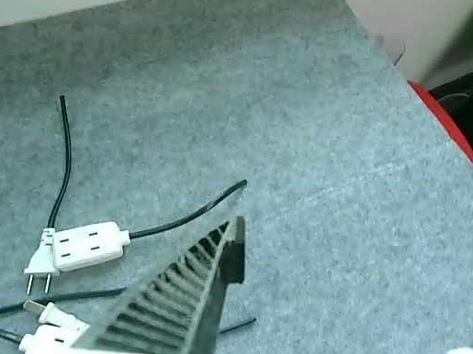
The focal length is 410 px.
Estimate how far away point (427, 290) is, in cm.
40.2
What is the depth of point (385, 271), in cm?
40.2
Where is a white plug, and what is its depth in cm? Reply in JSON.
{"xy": [95, 244], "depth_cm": 33.5}
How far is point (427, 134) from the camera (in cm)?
49.6
